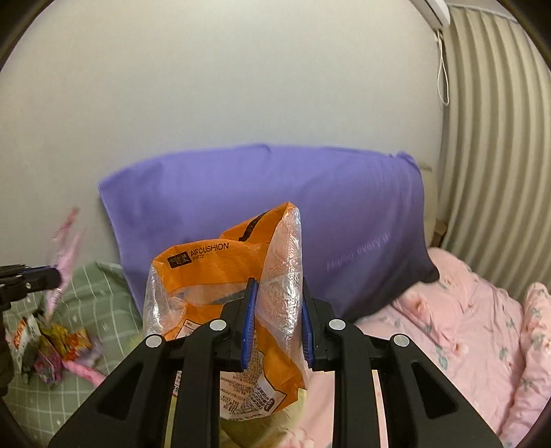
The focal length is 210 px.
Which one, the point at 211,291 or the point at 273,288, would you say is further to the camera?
the point at 211,291

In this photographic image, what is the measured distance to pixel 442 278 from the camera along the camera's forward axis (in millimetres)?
787

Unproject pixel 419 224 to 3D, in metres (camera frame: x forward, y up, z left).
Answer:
(0.822, 0.028, -0.666)

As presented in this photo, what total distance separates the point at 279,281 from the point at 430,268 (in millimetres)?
1026

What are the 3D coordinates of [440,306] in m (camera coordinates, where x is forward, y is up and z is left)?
(0.651, -0.318, -0.695)

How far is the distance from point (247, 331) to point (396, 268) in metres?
0.83

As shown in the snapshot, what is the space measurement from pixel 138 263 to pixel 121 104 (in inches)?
12.22

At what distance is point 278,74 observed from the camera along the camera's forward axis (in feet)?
1.37

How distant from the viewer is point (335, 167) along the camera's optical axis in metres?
0.52

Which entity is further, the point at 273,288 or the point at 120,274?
the point at 120,274

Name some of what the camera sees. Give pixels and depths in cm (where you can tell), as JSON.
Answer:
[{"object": "pleated curtain", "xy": [492, 138]}, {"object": "pink floral quilt", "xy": [465, 338]}, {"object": "purple pillow", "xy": [321, 198], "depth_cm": 47.4}]

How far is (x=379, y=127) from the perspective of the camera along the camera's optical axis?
27.38 inches

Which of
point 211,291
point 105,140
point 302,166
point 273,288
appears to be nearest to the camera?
point 273,288

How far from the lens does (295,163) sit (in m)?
0.46

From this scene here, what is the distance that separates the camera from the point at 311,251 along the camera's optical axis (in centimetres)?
48.1

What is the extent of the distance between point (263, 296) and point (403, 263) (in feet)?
2.80

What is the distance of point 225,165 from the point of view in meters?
0.39

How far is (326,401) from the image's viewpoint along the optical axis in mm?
357
